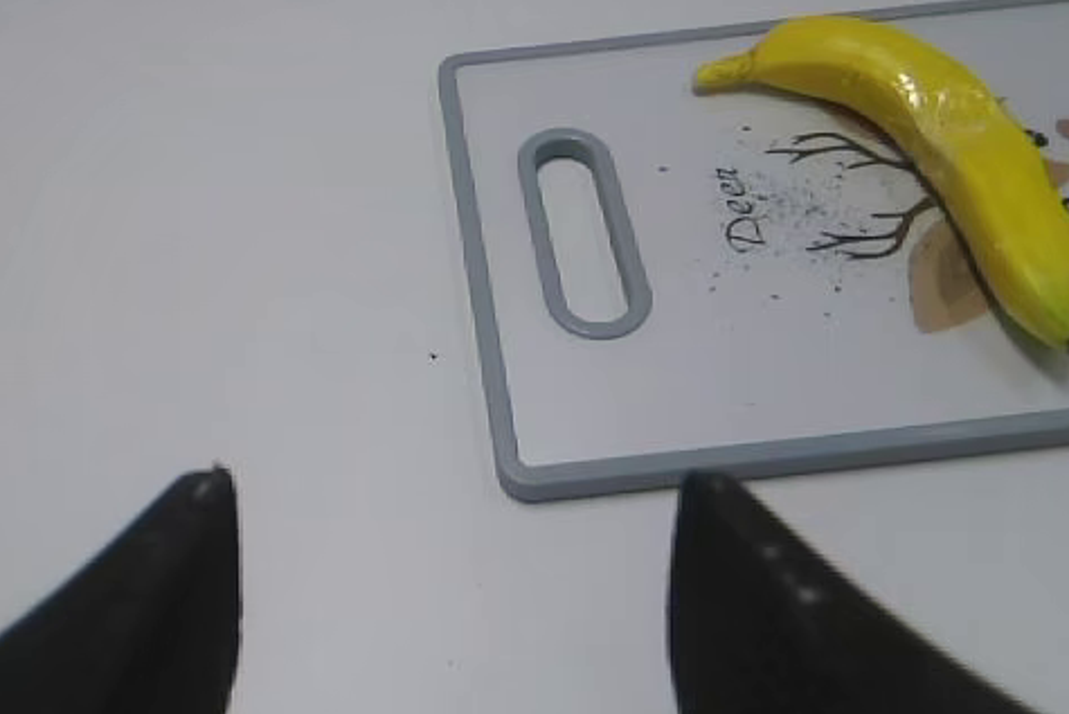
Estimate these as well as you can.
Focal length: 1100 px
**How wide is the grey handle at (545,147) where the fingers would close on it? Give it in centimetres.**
Just about 4.1 cm.

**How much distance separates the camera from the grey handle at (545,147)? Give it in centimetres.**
Roughly 48.0 cm from the viewpoint.

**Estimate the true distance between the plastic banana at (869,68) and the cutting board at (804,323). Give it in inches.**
Around 4.7 in, point to point.

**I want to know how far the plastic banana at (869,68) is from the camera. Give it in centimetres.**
About 45.9 cm from the camera.

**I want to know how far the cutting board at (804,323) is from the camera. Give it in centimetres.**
41.3 cm from the camera.

